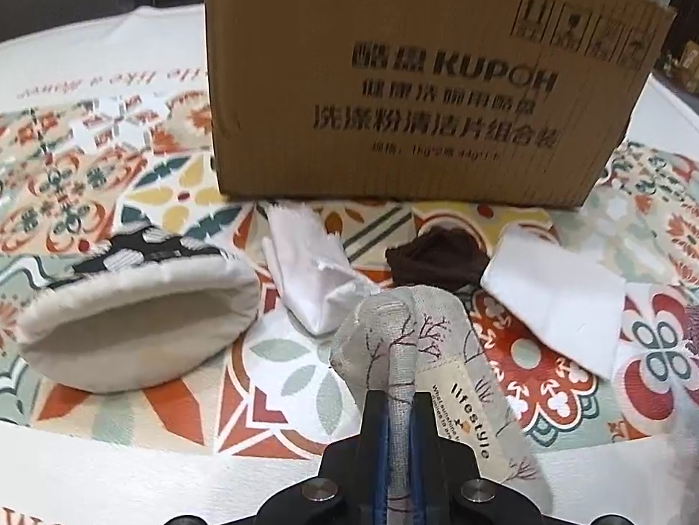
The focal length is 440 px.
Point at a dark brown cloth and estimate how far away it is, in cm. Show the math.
Position in the image: (432, 258)
Endpoints: (385, 251), (487, 263)
Apparent size = √((487 - 385)² + (263 - 251)²) = 103 px
Real size ≈ 5.1 cm
Depth = focal length · real size / apparent size = 440 · 5.1 / 103 = 21.8 cm
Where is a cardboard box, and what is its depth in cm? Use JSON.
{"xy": [425, 71], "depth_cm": 18.7}
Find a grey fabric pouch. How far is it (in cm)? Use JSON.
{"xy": [410, 351], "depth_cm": 12.7}
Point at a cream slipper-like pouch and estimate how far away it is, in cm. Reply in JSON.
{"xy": [138, 322], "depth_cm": 15.1}
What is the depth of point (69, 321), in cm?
12.7
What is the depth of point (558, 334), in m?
0.202
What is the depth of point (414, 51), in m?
0.178
